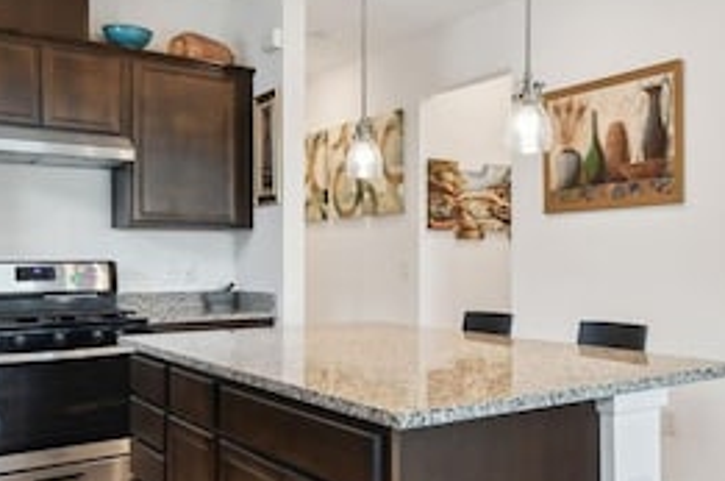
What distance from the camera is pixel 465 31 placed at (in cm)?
518

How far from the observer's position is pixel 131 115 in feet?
14.9

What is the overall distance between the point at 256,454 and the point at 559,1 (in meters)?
3.21

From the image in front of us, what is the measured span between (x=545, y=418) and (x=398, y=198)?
159 inches

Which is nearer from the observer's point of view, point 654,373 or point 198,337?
point 654,373

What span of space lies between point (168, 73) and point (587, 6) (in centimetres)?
227

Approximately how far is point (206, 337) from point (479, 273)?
305 centimetres

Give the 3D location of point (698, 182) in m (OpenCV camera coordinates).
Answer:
(1.55, -0.27, 3.53)

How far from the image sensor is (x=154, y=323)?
422cm

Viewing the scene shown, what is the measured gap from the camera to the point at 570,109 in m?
4.27

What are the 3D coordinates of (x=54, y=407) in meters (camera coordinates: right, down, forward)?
(-1.33, 0.75, 4.01)

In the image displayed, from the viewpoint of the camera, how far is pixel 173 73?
4.68 m

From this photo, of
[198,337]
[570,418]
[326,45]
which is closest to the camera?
[570,418]

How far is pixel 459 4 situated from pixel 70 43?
2.14m

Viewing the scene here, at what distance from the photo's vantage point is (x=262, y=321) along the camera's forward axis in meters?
4.61

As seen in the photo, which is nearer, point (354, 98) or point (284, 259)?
point (284, 259)

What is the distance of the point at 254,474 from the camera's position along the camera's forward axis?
215 cm

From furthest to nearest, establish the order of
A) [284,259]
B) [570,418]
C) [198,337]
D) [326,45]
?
1. [326,45]
2. [284,259]
3. [198,337]
4. [570,418]

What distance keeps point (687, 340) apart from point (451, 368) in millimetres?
1976

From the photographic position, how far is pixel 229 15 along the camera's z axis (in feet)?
17.1

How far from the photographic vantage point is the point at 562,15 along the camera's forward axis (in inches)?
172

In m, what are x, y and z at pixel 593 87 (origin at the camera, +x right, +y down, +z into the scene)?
(1.22, -0.80, 4.13)

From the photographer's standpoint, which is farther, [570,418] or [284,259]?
[284,259]
